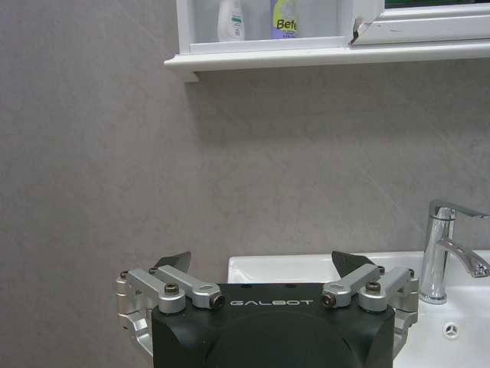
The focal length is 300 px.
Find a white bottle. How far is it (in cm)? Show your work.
Position in the image: (230, 19)
Opposite edges: (218, 20), (243, 20)
Apparent size = 243 - 218 = 25 px
True size ~ 4.1 cm
Depth = focal length * true size / apparent size = 300 * 4.1 / 25 = 49.2 cm
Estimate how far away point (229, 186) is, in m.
0.626
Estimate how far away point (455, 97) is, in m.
0.579
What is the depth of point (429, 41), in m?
0.461
